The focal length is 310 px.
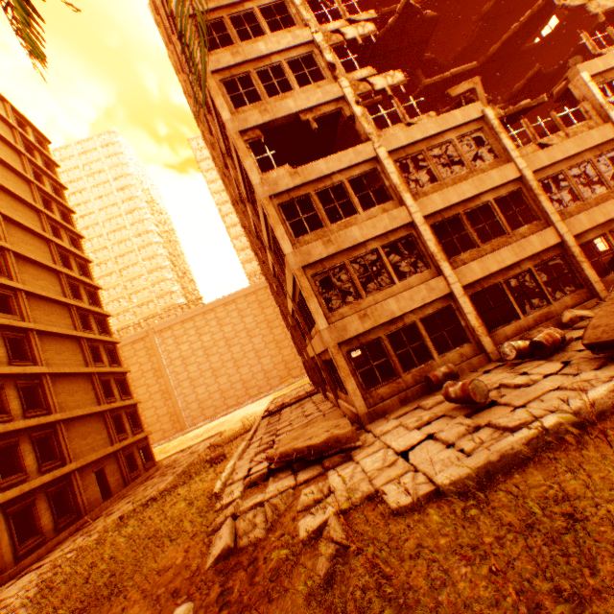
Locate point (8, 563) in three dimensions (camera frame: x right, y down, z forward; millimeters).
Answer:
(-12906, 11083, 13258)

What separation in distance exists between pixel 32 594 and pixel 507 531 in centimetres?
1420

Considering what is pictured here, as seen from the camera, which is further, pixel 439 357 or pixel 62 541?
pixel 62 541

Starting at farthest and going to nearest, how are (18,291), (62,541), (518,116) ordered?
(18,291), (62,541), (518,116)

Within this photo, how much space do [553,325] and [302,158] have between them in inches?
517

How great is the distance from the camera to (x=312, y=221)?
1586cm

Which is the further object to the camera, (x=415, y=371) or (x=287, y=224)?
(x=287, y=224)

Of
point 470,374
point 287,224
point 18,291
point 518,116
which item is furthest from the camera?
point 18,291

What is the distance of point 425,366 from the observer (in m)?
10.7

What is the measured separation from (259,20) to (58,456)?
25116 mm

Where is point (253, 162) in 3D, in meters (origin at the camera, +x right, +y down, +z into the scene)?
(-2.06, -5.58, 11.88)

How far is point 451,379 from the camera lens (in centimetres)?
1004

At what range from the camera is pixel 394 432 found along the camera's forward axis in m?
8.17

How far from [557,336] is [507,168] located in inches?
287

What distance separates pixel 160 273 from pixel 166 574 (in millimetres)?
66564

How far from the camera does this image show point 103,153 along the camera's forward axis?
70.8m

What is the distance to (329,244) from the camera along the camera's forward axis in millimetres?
11234

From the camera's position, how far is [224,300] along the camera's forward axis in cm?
5588

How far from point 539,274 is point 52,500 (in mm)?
30960

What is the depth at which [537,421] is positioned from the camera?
17.3 feet

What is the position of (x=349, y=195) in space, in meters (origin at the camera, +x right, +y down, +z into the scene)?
(1.64, -4.31, 11.83)

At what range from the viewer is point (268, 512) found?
291 inches

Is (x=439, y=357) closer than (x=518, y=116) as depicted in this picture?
Yes
